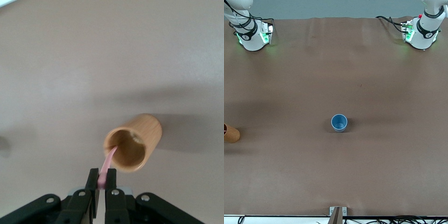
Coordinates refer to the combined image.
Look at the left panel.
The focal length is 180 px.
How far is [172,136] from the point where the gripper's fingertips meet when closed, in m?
0.27

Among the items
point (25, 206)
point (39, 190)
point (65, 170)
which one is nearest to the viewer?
point (25, 206)

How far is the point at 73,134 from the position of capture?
1.674ft

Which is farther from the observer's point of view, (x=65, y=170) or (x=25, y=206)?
(x=65, y=170)

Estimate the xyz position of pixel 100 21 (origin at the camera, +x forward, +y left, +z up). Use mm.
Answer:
(416, 25, 209)

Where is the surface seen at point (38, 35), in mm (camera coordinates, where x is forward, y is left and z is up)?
(496, 200, 209)

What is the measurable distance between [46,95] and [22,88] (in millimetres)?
99

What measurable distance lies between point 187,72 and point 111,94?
175 mm

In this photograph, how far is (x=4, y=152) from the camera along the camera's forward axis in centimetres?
65.7

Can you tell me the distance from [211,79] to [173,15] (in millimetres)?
147

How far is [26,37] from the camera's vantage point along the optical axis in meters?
0.52

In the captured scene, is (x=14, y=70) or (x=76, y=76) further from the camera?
(x=14, y=70)

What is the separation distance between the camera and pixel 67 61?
47.4cm

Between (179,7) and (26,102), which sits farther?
(26,102)

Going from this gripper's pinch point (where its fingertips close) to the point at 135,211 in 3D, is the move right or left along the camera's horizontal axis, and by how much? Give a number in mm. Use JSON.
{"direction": "right", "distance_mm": 22}

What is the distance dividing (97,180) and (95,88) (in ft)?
1.09

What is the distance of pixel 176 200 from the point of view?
0.42m

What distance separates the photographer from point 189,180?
0.40m

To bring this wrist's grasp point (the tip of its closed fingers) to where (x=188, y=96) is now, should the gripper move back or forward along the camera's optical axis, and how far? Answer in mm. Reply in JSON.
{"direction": "forward", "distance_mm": 203}

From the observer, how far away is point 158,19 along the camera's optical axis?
14.33 inches

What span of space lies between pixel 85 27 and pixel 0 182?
66.4 cm

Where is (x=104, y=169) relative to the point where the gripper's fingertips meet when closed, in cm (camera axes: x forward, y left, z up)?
(0.3, -0.1, 0.8)

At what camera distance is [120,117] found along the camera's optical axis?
0.44m

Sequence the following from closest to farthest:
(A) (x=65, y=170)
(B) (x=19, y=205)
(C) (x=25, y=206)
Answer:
(C) (x=25, y=206), (A) (x=65, y=170), (B) (x=19, y=205)

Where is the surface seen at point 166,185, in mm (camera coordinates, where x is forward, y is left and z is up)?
(423, -129, -173)

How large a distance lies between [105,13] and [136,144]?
0.31 meters

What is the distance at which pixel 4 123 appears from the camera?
0.62 meters
